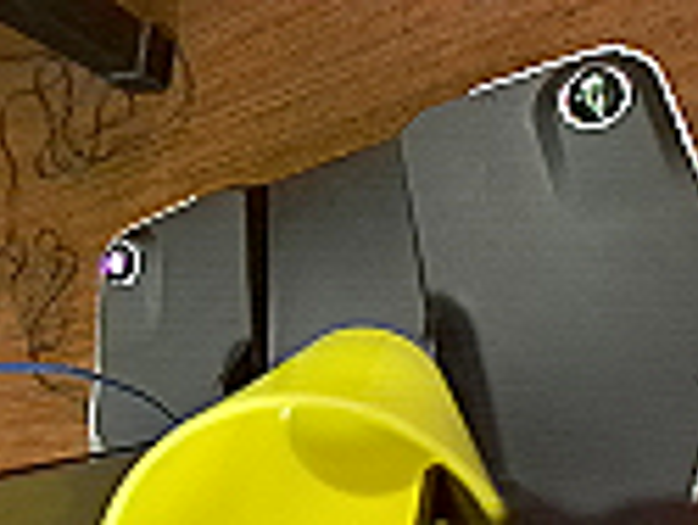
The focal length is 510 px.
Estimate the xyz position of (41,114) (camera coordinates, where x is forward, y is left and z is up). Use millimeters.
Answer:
(1081, 628, 305)

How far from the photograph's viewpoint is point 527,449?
0.369 meters

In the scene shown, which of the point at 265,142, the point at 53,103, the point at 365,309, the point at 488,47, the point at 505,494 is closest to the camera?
the point at 505,494

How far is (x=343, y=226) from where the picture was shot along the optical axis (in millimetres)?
555

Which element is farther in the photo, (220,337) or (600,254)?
(220,337)

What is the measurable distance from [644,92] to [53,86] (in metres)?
1.101

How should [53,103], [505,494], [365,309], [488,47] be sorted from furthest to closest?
1. [53,103]
2. [488,47]
3. [365,309]
4. [505,494]

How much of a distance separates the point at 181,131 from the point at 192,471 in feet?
2.875

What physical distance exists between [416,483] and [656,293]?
0.287 m

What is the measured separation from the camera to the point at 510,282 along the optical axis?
0.410 metres

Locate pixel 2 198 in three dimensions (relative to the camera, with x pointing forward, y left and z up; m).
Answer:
(1.097, 0.715, 0.134)

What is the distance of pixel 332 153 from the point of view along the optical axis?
0.779 metres

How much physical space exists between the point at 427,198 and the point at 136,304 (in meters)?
0.375

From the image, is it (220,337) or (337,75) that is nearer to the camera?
(220,337)

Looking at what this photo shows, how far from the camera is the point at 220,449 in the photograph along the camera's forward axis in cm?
14.4

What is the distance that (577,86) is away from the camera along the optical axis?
0.420 meters

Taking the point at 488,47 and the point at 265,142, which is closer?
the point at 488,47

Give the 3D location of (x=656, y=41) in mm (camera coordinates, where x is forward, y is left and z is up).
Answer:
(587, -373, 269)

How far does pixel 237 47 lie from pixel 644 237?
2.492 feet

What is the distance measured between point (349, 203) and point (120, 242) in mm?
295

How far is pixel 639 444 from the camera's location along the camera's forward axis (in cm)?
33.7

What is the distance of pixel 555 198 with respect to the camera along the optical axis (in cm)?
41.4

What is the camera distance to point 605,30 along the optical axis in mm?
628
